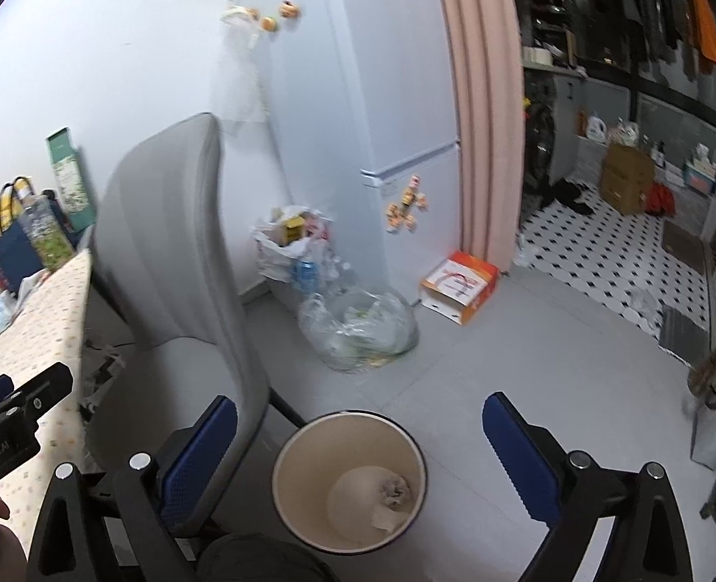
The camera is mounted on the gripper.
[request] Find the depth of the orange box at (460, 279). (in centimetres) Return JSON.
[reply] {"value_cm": 116.5}
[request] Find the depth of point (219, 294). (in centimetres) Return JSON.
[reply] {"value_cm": 41.4}
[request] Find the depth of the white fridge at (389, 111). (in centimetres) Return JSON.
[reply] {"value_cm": 75.6}
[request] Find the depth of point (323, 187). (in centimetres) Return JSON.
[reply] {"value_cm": 104.5}
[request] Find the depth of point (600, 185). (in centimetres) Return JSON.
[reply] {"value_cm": 180.1}
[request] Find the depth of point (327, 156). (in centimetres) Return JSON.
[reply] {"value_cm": 92.6}
